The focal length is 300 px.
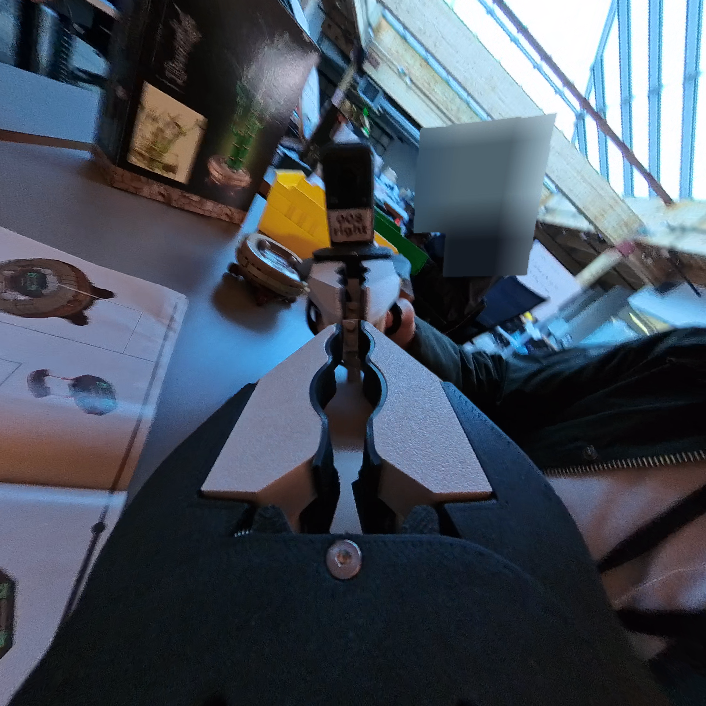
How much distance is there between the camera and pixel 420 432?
0.078m

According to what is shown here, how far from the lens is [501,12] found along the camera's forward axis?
4524mm

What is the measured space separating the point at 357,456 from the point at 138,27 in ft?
1.509

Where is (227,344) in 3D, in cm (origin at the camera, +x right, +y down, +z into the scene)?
(-12.2, -0.8, 28.6)

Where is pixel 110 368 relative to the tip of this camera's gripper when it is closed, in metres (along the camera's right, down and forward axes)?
(-0.156, 0.024, 0.039)

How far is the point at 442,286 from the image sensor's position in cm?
113.9

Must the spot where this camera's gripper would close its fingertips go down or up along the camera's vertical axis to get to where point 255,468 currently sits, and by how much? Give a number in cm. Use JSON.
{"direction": "down", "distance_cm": 4.1}

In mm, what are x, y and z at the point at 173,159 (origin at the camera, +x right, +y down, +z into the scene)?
(-225, -242, 370)

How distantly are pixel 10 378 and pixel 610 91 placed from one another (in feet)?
25.264

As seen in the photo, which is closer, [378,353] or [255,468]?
[255,468]

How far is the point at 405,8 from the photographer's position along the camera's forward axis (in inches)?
173.26

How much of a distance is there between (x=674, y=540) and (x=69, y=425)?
40.7cm

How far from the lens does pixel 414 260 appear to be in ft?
3.048

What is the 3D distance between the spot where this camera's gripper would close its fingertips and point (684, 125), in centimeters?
731.8

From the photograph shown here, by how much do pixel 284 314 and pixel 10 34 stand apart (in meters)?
3.287

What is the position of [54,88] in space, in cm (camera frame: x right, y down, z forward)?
(-44.4, -39.3, 44.0)

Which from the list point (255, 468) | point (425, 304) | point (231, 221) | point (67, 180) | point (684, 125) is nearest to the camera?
point (255, 468)

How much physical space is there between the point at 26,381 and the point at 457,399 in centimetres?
21.0

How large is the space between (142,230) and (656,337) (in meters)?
0.574

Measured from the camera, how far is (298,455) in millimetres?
72

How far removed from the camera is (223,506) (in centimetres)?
6.2

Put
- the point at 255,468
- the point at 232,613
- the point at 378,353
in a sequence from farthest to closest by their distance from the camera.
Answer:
1. the point at 378,353
2. the point at 255,468
3. the point at 232,613

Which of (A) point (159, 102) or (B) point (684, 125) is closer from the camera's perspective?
(A) point (159, 102)

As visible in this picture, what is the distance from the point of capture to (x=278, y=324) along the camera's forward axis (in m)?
0.366

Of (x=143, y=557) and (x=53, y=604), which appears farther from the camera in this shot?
(x=53, y=604)

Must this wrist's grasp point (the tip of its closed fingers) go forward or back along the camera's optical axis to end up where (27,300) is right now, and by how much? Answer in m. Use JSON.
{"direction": "forward", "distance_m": 0.043}

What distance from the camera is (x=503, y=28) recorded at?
182.72 inches
